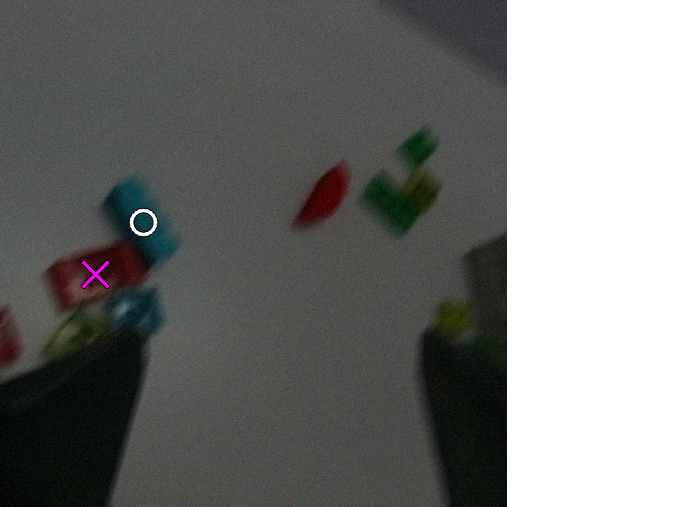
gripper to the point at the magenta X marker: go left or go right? left
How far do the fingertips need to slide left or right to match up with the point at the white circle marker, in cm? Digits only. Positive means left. 11
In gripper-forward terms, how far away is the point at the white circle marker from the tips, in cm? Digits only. 18
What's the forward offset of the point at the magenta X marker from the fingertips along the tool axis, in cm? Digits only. 14
